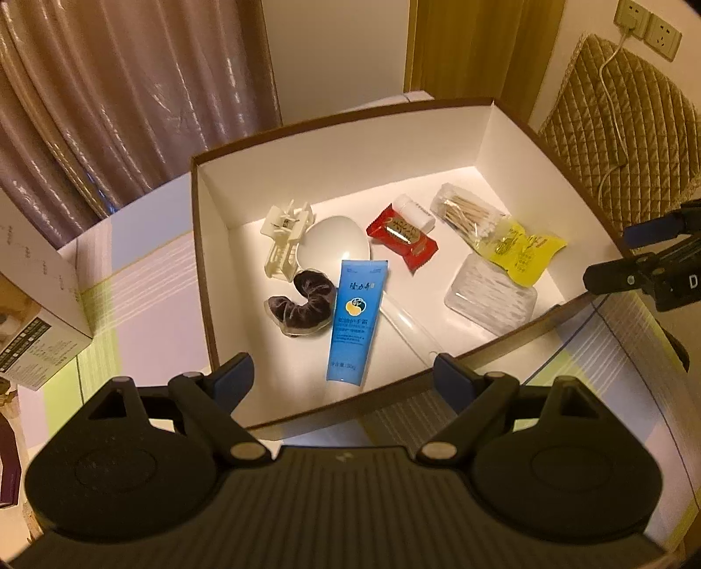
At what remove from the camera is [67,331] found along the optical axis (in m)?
0.26

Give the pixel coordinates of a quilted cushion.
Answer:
(626, 123)

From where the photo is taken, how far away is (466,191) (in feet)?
1.15

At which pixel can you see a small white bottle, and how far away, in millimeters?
(414, 210), 339 millimeters

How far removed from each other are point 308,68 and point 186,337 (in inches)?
33.55

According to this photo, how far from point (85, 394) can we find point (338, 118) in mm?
410

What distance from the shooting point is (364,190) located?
15.24 inches

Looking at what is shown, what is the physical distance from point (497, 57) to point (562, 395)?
2.402 ft

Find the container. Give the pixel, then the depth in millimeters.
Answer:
[333, 144], 313 millimeters

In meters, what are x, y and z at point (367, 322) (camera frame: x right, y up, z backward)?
(0.019, -0.038, -0.278)

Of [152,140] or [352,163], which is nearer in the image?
[352,163]

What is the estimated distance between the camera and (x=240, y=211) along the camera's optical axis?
1.139 ft

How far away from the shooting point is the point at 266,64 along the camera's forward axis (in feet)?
3.56

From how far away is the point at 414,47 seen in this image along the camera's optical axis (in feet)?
1.42

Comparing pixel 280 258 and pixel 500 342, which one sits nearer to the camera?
pixel 500 342

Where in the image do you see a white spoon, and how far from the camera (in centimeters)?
(337, 244), 32.2 centimeters

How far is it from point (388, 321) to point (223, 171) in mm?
218

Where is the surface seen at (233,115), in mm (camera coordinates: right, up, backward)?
(-474, 693, -1203)

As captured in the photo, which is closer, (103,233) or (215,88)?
(103,233)

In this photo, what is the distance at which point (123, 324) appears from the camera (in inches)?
12.21

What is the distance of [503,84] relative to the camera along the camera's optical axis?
0.61 meters
